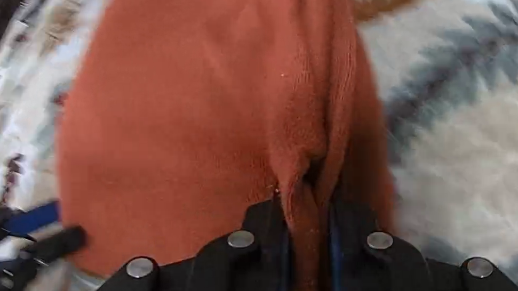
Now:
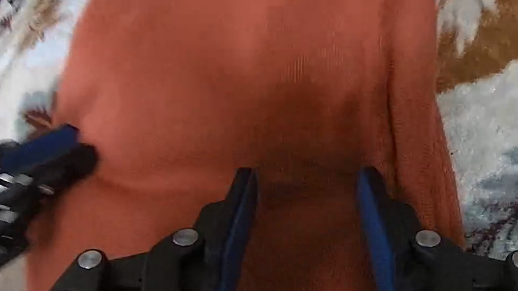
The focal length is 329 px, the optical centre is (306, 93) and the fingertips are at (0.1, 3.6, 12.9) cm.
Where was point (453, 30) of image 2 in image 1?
out of view
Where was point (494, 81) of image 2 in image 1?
[410, 12]
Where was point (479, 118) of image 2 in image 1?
[400, 35]
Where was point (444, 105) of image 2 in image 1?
[375, 31]
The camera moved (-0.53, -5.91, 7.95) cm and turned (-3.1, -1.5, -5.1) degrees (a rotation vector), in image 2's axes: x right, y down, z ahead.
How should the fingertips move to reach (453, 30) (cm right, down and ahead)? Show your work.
Same point in image 1: out of view, so can't triangulate
Estimated depth ≈ 16.4 cm
Right of the camera ≈ 8.0 cm
Down from the camera ≈ -3.4 cm
Offset = (right, down, depth) - fingertips = (8.0, -3.4, 16.4) - (0.1, 3.6, 12.9) = (7.9, -7.0, 3.5) cm
Would the fingertips close on that exact spot? no
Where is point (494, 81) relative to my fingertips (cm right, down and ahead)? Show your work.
Same point in image 1: (410, 12)
Lens distortion: large, but it has little effect on this depth
Without the rotation = (410, 12) rotated by (3.1, 1.5, 5.1) degrees = (429, 2)
Disparity in y = 2 - 81 = -79 px
Pixels from centre = 2 - 93 = -91 px
Depth = (focal length * move down - pixels from centre * move ahead) / disparity = (329 * (-5.91) - (-91) * 7.95) / (-79) = (-1944.39 - (-723.45)) / (-79) = -1220.94 / (-79) = 15.5 cm
Right of the camera ≈ 10.1 cm
Down from the camera ≈ -0.6 cm
Offset = (right, down, depth) - fingertips = (10.1, -0.6, 15.5) - (0.1, 3.6, 12.9) = (10.0, -4.2, 2.6) cm
Would the fingertips close on that exact spot? no
